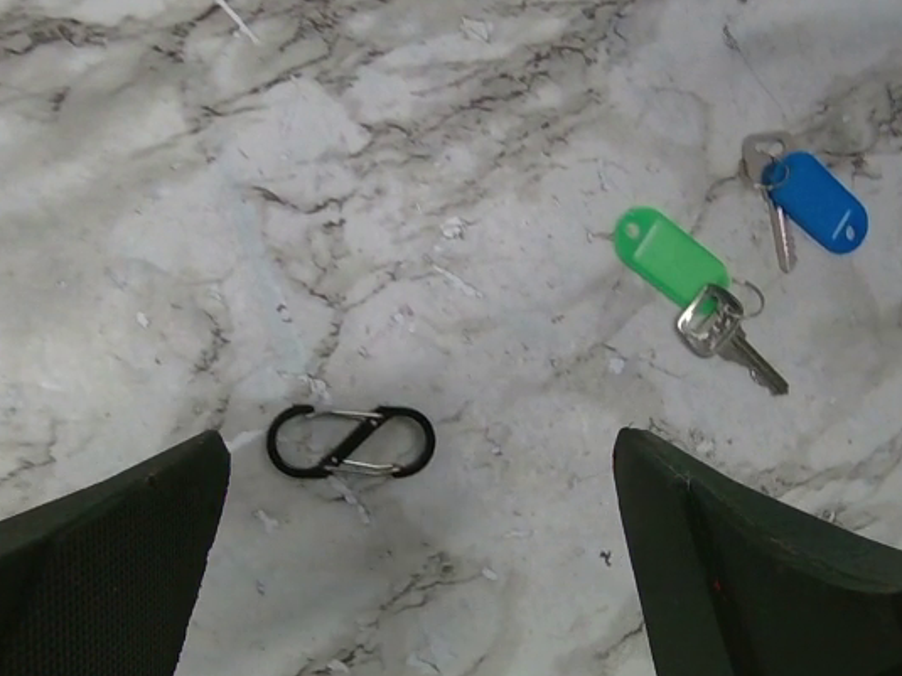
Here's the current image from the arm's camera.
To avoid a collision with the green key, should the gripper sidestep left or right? Left
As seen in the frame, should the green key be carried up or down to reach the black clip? Down
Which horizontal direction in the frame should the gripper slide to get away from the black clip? Right
